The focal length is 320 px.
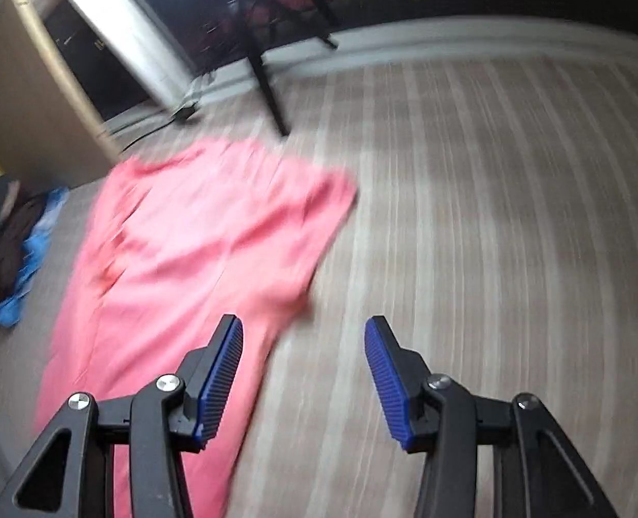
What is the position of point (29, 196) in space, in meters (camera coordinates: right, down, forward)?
(-0.640, -0.124, 0.467)

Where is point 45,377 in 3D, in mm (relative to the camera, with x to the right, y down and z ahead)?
(-410, 193, 321)

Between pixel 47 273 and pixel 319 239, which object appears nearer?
pixel 319 239

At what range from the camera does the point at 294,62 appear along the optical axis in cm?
38.7

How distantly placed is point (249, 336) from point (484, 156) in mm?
257

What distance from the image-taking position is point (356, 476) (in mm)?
185

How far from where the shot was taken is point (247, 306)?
0.859 feet

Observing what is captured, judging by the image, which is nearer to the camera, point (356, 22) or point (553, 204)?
point (553, 204)

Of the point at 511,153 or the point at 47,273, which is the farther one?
the point at 47,273

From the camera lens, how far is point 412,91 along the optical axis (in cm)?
30.4

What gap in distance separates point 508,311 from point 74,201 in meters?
0.730

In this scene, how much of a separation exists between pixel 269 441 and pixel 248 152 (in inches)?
11.90

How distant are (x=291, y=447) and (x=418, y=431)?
176 millimetres

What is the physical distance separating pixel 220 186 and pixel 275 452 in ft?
0.916

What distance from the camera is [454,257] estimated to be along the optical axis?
0.735 ft

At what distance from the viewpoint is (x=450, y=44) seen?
0.309 metres

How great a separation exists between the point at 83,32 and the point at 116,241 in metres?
0.379

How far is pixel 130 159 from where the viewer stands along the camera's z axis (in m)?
0.425

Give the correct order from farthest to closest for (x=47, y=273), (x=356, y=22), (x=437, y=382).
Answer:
1. (x=47, y=273)
2. (x=356, y=22)
3. (x=437, y=382)

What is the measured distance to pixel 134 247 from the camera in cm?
35.3

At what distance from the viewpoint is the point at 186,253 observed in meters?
0.313

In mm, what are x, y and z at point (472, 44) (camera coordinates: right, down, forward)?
(201, -265, 297)

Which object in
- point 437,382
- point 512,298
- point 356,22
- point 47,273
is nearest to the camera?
point 437,382
